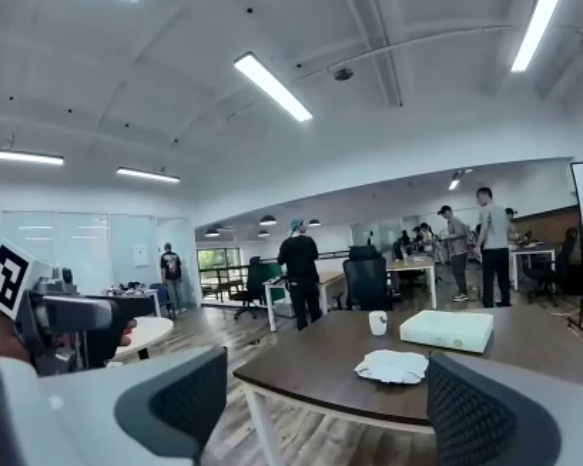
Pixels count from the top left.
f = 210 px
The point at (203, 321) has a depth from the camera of 420 cm.
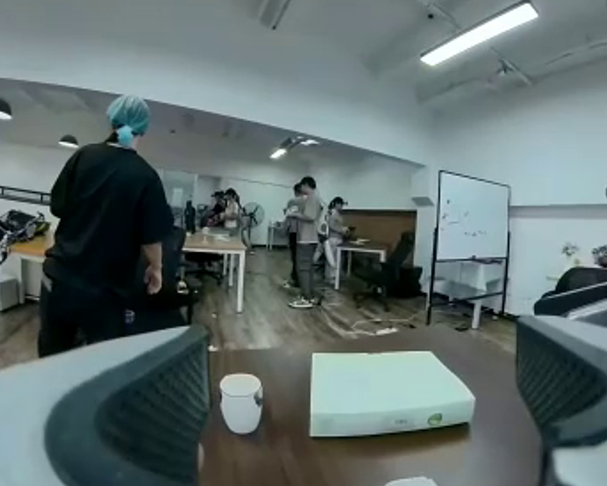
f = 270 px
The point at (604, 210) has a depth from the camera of 165 cm.
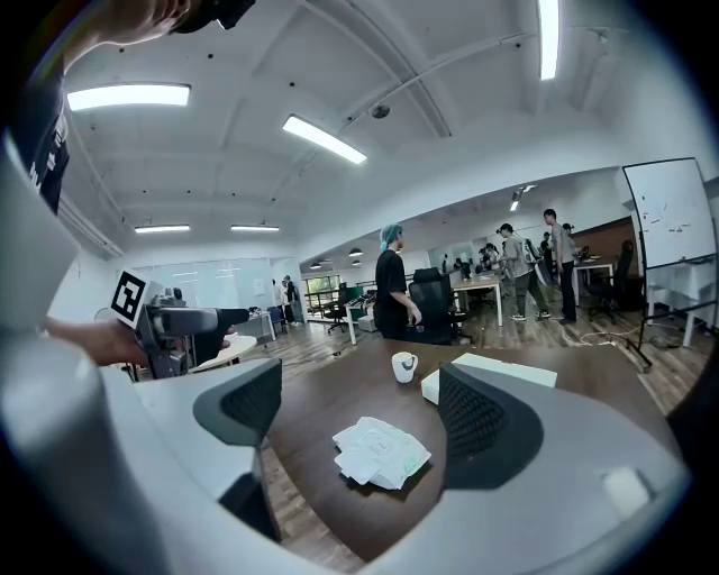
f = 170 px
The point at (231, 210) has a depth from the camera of 383 cm.
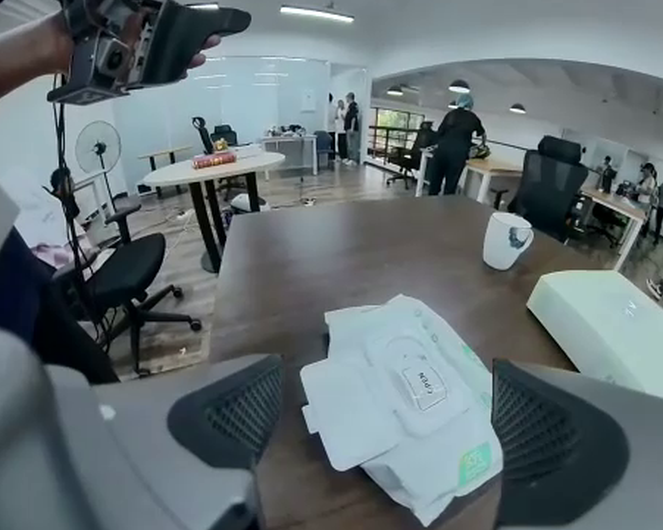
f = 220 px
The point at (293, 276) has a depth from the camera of 36 cm.
